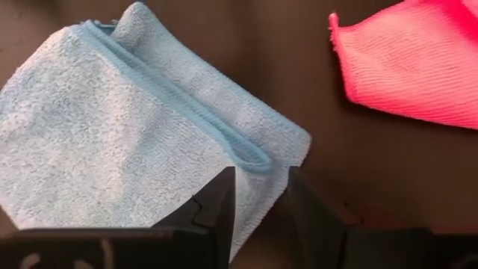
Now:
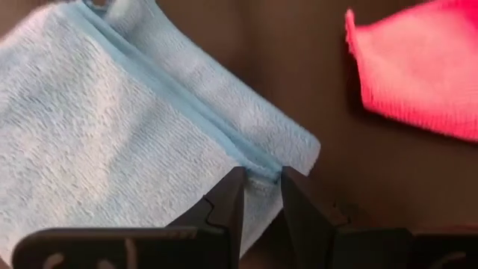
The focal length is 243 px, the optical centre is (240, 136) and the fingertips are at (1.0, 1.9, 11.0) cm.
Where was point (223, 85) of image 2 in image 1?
[221, 89]
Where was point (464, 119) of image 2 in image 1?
[441, 107]
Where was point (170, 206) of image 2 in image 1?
[178, 201]
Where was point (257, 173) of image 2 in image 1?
[252, 166]
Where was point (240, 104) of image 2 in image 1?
[237, 105]
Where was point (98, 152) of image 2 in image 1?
[112, 156]
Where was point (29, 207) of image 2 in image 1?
[56, 208]
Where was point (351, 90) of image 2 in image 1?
[338, 86]
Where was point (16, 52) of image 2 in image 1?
[37, 72]
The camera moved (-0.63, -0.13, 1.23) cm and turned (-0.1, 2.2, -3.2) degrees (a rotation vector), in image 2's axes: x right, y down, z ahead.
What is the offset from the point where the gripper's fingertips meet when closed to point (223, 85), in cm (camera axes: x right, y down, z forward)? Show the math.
In image 1: (221, 89)
Lens distortion: small
With the camera's turn undone = (221, 89) rotated by (0.1, -2.2, 3.2) degrees = (214, 87)
Parallax in x = 214 − 223 = -9 px, too small to triangulate
Depth by eye ≈ 13.8 cm
Right of the camera = (x − centre x) × depth ÷ focal length = (223 − 240) × 13.8 ÷ 243 = -1.0 cm
Down from the camera = (y − centre y) × depth ÷ focal length = (85 − 136) × 13.8 ÷ 243 = -2.9 cm
Offset = (right, down, depth) − fingertips = (-1.0, -2.9, 13.8) − (1.0, 1.9, 11.0) = (-2.0, -4.8, 2.8) cm
Between the fingers? no
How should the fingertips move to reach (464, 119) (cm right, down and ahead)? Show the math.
In image 1: (441, 107)
Lens distortion: small
With the camera's turn undone = (441, 107) rotated by (0.1, -2.2, 3.2) degrees = (427, 118)
Parallax in x = 427 − 464 = -37 px
Pixels from centre = 427 − 240 = 187 px
Depth = (focal length × move right − pixels from centre × move ahead) ÷ parallax = (243 × (-0.63) − 187 × 1.23) ÷ (-37) = (-153.09 − 230.01) ÷ (-37) = -383.1 ÷ (-37) = 10.4 cm
Right of the camera = (x − centre x) × depth ÷ focal length = (464 − 240) × 10.4 ÷ 243 = 9.6 cm
Down from the camera = (y − centre y) × depth ÷ focal length = (119 − 136) × 10.4 ÷ 243 = -0.7 cm
Offset = (right, down, depth) − fingertips = (9.6, -0.7, 10.4) − (1.0, 1.9, 11.0) = (8.6, -2.6, -0.6) cm
Between the fingers? no
